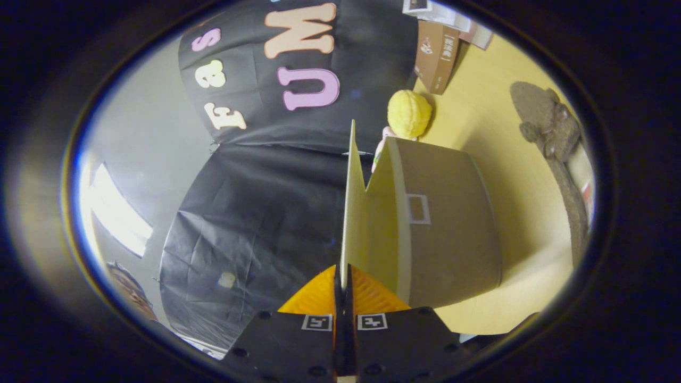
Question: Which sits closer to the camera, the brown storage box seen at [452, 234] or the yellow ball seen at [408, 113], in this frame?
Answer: brown storage box

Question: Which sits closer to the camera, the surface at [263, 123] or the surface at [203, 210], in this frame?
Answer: surface at [203, 210]

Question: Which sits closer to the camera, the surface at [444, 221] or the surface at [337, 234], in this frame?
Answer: surface at [444, 221]

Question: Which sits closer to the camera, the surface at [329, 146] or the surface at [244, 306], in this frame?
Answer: surface at [244, 306]

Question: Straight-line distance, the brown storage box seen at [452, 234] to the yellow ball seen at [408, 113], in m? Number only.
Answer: 0.364

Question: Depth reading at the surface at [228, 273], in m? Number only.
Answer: 0.624

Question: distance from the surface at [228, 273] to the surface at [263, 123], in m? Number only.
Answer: 0.997

